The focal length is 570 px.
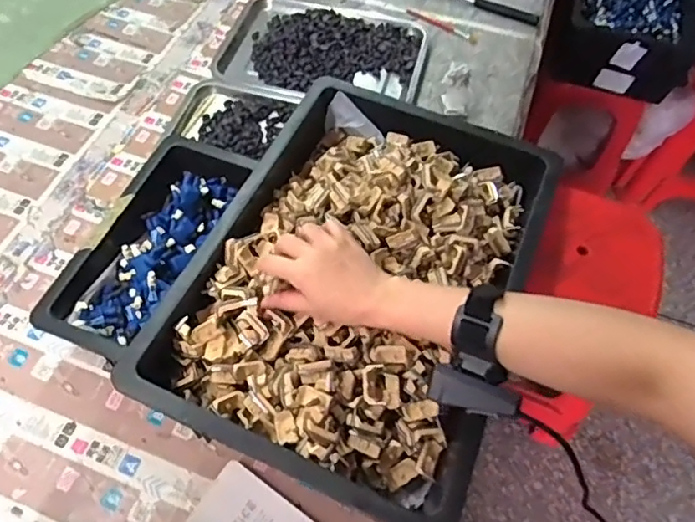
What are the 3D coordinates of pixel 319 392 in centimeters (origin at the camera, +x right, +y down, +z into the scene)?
(-2.6, 11.5, 49.7)

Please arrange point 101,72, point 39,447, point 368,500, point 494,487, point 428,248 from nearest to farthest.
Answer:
1. point 368,500
2. point 428,248
3. point 39,447
4. point 101,72
5. point 494,487

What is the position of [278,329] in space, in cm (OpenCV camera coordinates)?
(-6.9, 6.7, 55.7)

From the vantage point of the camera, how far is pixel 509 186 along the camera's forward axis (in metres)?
0.70

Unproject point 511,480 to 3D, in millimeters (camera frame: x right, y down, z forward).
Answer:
(412, 555, 1470)

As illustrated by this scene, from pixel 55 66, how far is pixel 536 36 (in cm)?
91.3

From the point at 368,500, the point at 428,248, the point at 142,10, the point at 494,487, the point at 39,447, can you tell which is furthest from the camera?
the point at 494,487

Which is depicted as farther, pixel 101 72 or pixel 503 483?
pixel 503 483

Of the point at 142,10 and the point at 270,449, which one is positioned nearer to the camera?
the point at 270,449

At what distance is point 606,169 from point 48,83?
165.5 centimetres

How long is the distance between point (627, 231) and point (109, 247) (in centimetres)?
100.2

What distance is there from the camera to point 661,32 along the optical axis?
1.51 m

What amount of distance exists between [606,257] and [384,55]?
606 mm

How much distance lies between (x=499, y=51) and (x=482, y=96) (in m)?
0.13

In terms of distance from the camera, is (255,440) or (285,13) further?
(285,13)

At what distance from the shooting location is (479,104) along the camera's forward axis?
101.7 cm

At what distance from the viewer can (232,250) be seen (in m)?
0.58

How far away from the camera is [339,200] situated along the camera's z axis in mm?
601

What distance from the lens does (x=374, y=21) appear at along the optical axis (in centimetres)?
110.3

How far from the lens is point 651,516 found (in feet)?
4.68

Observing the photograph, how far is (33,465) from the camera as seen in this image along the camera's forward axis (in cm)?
62.9

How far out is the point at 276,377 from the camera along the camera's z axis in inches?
20.39

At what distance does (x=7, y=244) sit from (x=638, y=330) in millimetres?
785
